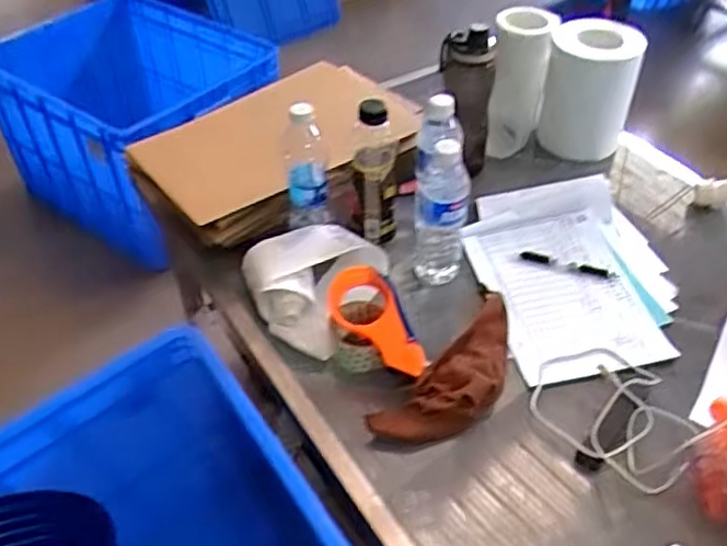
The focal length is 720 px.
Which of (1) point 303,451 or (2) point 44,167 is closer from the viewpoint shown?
(1) point 303,451

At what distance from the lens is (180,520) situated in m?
1.127

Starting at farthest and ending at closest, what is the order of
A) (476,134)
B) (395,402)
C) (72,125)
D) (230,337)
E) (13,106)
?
(13,106) > (72,125) > (230,337) > (476,134) > (395,402)

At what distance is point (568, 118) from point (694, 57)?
1.601 meters

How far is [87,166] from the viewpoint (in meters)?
1.636

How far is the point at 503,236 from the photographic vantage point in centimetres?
105.7

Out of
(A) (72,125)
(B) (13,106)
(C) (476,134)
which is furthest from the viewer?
(B) (13,106)

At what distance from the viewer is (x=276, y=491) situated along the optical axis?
113.0 centimetres

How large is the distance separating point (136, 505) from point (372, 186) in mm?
597

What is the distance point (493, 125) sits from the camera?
110.9 cm

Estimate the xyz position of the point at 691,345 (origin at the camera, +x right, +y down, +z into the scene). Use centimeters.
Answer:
(42.2, 9.4, 92.1)

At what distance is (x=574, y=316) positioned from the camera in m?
0.967

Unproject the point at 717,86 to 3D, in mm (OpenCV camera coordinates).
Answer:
(1278, -674, 2584)

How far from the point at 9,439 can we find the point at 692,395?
0.823 metres

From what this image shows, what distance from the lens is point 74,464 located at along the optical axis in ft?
3.192

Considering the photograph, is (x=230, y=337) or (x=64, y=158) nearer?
(x=230, y=337)

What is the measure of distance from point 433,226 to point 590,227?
0.888ft

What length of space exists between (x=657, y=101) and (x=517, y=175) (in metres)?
1.703

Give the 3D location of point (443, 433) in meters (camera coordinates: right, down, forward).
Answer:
(0.094, 0.187, 0.834)

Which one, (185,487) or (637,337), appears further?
(185,487)

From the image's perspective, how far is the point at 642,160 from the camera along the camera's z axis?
1713 millimetres

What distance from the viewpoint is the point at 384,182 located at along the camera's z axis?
39.01 inches

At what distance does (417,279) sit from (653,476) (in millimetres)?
396
